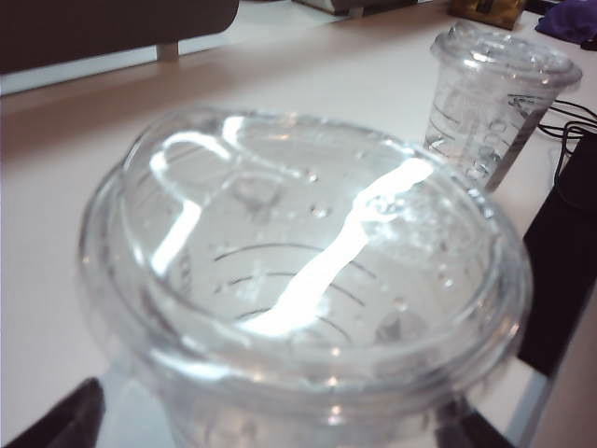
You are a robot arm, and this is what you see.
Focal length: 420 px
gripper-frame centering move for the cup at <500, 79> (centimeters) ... right 13, up 3
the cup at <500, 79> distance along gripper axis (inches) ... 8
